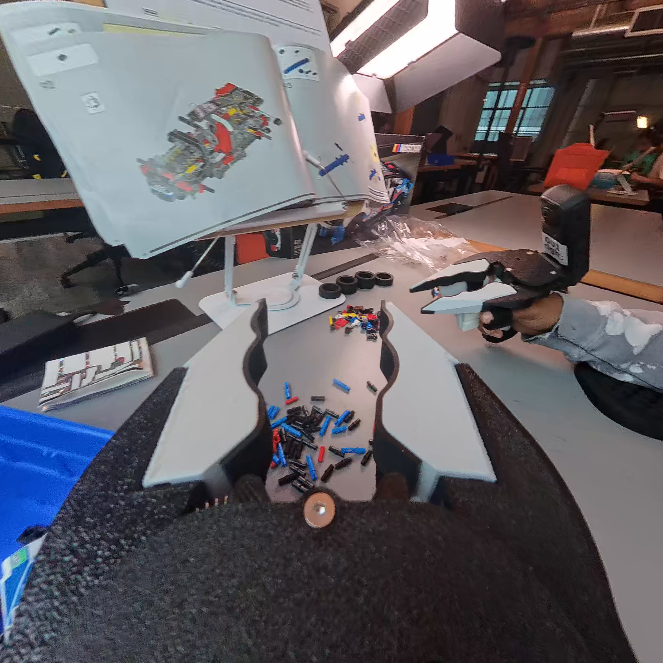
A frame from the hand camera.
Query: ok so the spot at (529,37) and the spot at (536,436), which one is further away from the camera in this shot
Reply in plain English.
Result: The farther one is the spot at (529,37).
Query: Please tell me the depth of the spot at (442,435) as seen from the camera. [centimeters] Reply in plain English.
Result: It's 7 centimetres away.
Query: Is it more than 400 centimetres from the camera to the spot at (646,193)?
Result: No
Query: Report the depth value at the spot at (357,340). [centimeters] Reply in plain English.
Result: The spot at (357,340) sits about 42 centimetres away.
